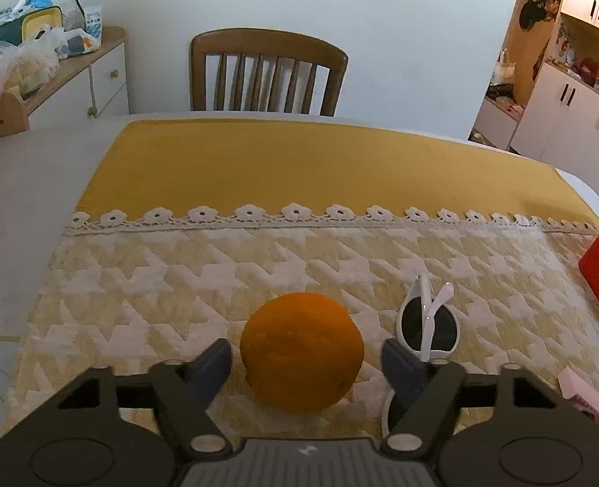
Pixel (312, 356) to the quilted cloth near (220, 279), how far? Use meters.
Answer:
0.100 m
Distance from camera: which is greater, the orange ball near (302, 351) or the quilted cloth near (220, 279)?
Answer:
The quilted cloth
If I drew a straight line from the orange ball near (302, 351) to pixel (540, 248), how long would it be? Use meters.
Answer:
0.298 m
Who's closer to the camera, pixel (312, 356) or pixel (441, 176)?
Answer:
Pixel (312, 356)
